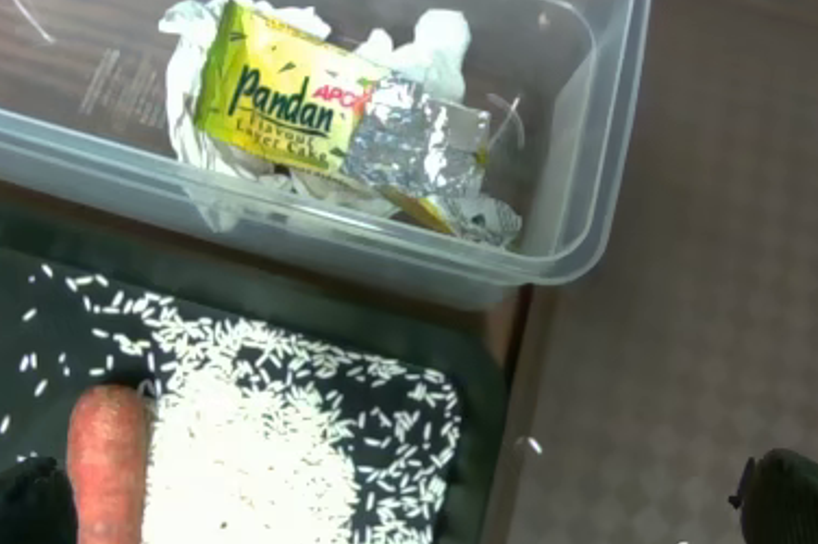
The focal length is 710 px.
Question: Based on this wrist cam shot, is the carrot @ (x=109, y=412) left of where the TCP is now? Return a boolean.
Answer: true

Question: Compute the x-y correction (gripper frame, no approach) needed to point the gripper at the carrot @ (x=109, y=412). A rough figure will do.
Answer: It's 11 cm left and 10 cm down in the gripper's frame.

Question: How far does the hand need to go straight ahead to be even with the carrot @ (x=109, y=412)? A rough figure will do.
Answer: Something like 13 cm.

